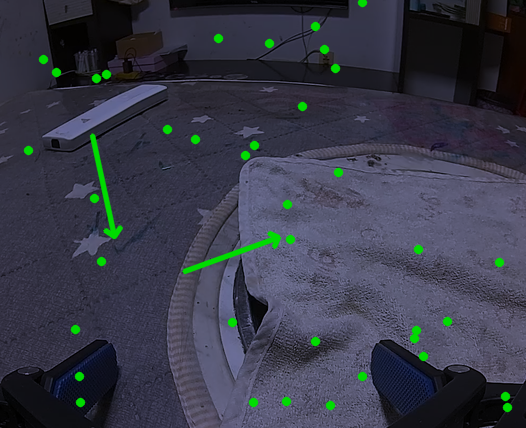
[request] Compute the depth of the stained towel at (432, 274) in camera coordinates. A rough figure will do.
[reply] Approx. 19 centimetres
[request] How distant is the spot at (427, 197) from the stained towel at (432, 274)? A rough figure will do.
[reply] Approx. 8 centimetres
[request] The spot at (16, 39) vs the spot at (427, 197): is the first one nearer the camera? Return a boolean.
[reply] False
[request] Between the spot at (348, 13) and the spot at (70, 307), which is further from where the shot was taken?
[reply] The spot at (348, 13)
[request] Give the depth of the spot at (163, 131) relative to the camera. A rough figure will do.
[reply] Approx. 35 centimetres
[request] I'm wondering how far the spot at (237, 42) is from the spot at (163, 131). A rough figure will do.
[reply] Approx. 208 centimetres
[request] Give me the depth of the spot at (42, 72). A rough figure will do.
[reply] Approx. 202 centimetres
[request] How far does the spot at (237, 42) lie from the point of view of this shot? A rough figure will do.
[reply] Approx. 220 centimetres
